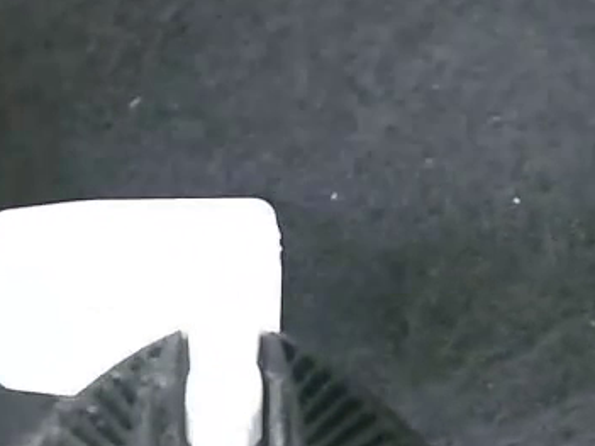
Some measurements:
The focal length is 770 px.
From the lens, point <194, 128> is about 12.5 centimetres away.
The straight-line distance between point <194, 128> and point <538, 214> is 5.9 centimetres.
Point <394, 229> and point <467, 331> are 2.5 centimetres apart.
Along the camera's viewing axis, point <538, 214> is 13.1 centimetres out.
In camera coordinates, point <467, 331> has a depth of 14.1 centimetres.
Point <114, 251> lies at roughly 12.7 centimetres from the camera.
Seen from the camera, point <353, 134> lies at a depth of 12.5 centimetres.
